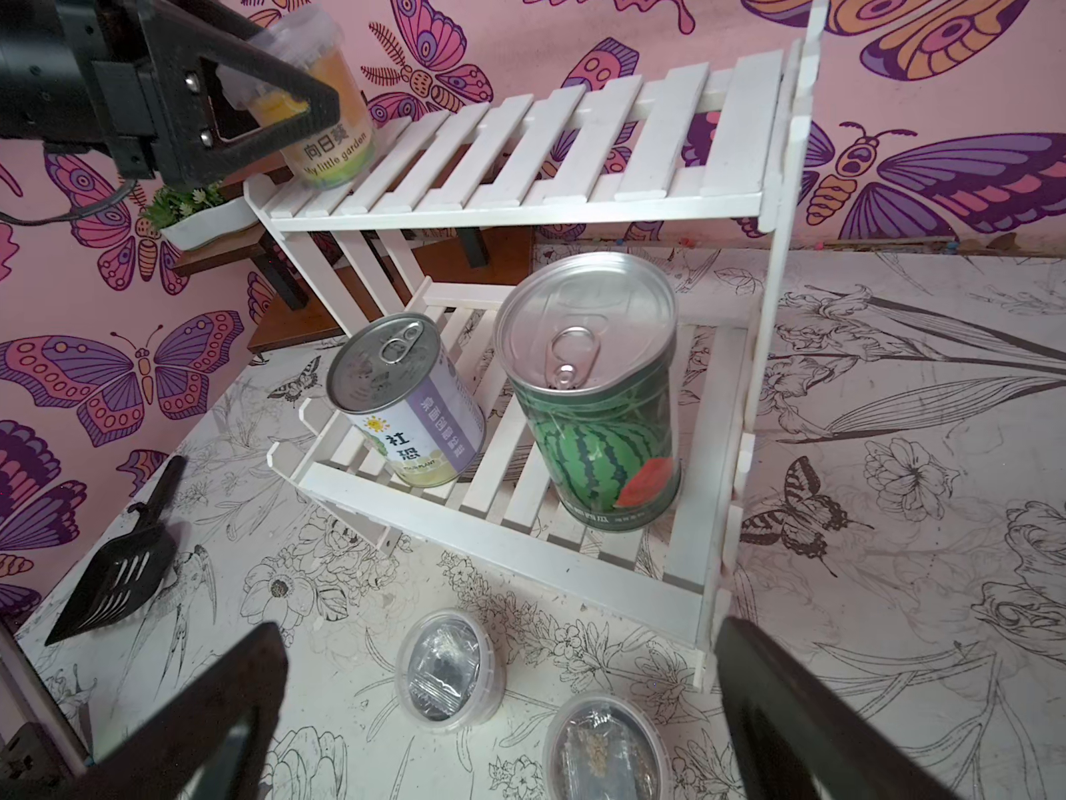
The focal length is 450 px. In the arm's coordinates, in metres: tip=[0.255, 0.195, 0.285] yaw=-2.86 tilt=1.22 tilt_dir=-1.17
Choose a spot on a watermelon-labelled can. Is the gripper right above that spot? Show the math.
Watermelon-labelled can: pixel (587, 323)
Spot straight below the gripper: (624, 760)
Gap right in the picture ≈ 0.027 m (as if seen from straight overhead; perspective puts the point's pixel left of the landing spot)
Gap up in the picture ≈ 0.118 m
Picture right, in the arm's axes = (cos(yaw), sin(yaw)) = (cos(-2.86), sin(-2.86)) = (-0.961, -0.278)
Picture up, in the arm's axes = (-sin(yaw), cos(yaw)) = (0.278, -0.961)
Move = gap right × picture right + gap up × picture up = 0.027 × (-0.961, -0.278) + 0.118 × (0.278, -0.961) = (0.007, -0.121) m
New position = tip + move = (0.255, 0.195) + (0.007, -0.121) = (0.262, 0.074) m
Distance to move = √(0.007² + (-0.121)²) = 0.121 m
Lined up (within 0.02 m)? 0.121 ≥ 0.02, so no
